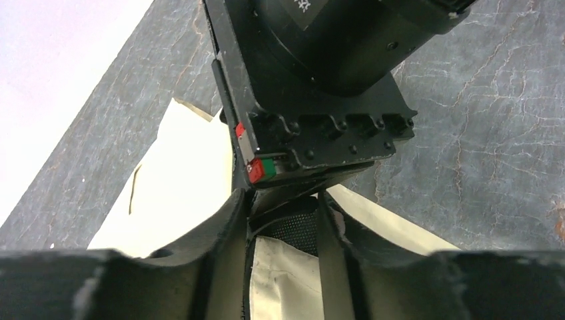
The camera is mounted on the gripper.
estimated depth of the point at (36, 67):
43.8 centimetres
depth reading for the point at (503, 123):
21.0 centimetres
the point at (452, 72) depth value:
23.7 centimetres
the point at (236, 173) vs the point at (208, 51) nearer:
The point at (236, 173)
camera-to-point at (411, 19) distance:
7.0 centimetres
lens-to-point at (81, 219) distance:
39.0 centimetres
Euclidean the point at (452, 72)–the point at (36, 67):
56.4 centimetres
